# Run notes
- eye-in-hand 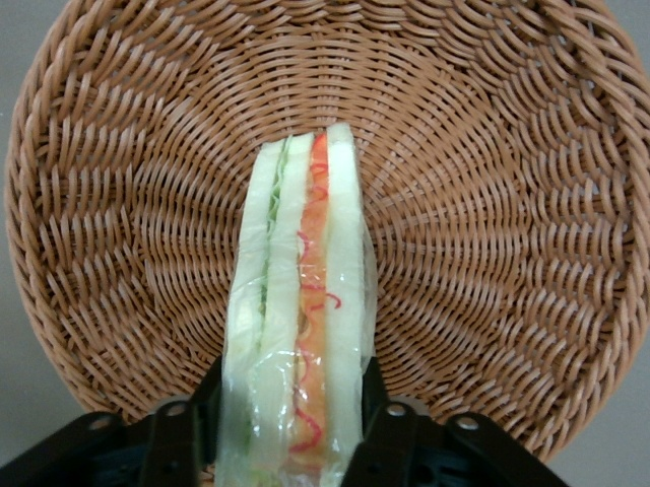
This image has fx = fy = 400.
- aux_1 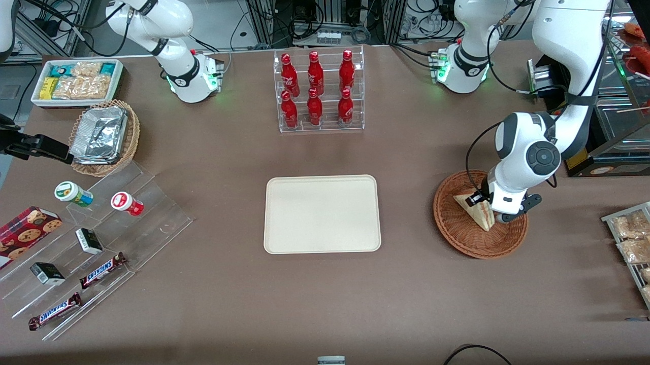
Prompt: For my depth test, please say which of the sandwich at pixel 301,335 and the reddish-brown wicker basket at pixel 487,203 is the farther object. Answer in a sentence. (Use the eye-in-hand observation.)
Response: The reddish-brown wicker basket is the farther one.

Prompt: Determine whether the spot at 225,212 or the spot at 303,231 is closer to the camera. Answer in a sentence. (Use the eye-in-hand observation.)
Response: The spot at 303,231 is closer.

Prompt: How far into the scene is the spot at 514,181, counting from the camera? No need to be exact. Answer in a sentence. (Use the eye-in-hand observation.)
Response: That's 20 centimeters.

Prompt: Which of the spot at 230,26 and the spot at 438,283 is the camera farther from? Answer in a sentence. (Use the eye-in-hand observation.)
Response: The spot at 438,283 is the more distant one.

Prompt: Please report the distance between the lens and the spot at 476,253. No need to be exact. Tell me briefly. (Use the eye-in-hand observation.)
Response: Approximately 21 centimeters.

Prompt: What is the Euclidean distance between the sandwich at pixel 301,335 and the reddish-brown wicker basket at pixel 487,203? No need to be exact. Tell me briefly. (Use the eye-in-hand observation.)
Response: Just about 12 centimeters.

